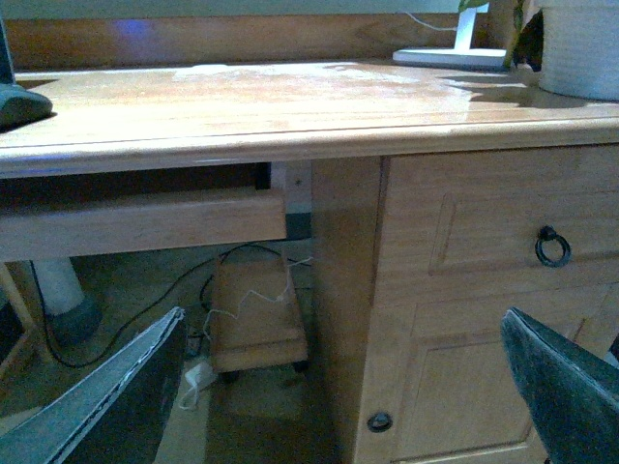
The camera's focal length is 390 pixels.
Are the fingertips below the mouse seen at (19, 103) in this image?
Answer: Yes
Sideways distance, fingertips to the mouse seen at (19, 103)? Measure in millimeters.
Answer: 280 mm to the left
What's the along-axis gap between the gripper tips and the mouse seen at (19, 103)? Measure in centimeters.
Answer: Approx. 29.5 cm
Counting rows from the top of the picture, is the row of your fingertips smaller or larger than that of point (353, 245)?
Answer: Larger
